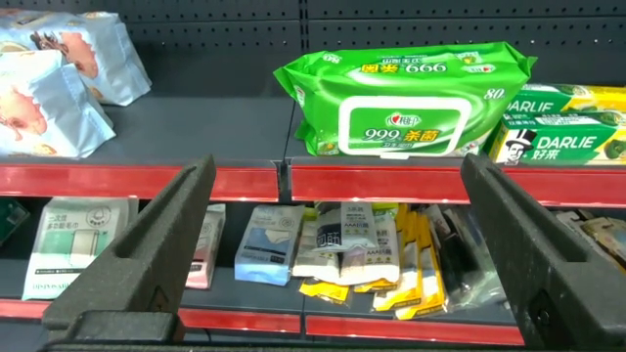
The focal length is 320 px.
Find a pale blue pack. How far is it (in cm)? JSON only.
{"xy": [264, 255], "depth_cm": 68.2}
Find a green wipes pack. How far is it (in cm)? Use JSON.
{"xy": [398, 103], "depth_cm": 27.7}
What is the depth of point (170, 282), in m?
0.088
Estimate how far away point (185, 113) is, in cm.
43.6
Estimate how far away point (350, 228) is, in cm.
66.4
